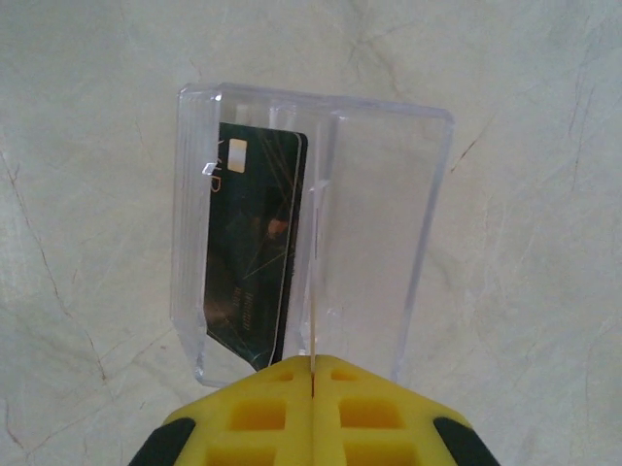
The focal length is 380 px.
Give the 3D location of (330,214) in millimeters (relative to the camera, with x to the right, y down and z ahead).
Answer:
(11, -9, 174)

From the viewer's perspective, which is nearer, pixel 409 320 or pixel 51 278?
pixel 51 278

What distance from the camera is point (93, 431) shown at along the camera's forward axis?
188 mm

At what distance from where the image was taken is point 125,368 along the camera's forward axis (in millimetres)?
180

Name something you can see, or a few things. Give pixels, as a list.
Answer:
- clear two-slot tray (389,244)

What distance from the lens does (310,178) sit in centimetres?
16.8

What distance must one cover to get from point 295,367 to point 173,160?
4.27 inches

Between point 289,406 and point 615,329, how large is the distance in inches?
9.24

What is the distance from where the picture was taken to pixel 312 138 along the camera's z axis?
0.163 meters

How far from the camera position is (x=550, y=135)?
177 mm

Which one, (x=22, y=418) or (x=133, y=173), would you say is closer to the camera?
(x=133, y=173)

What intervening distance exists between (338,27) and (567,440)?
27.3 cm

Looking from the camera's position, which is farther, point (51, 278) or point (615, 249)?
point (615, 249)

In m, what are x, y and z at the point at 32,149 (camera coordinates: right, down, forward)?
(-0.108, -0.033, 0.149)

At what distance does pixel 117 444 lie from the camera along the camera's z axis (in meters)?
0.192

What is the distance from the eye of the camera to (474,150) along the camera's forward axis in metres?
0.175

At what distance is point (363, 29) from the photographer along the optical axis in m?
0.154

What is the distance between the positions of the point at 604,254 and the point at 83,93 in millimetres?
259
